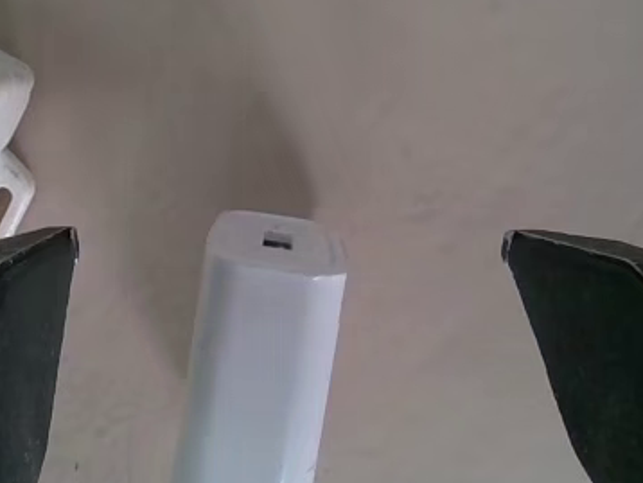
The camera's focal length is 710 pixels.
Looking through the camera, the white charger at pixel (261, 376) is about 0.12 m away.
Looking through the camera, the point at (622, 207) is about 0.15 m away.
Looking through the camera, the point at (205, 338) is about 0.12 m away.
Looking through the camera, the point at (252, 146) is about 0.14 m away.
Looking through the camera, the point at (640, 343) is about 0.08 m away.
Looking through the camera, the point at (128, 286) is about 0.15 m away.
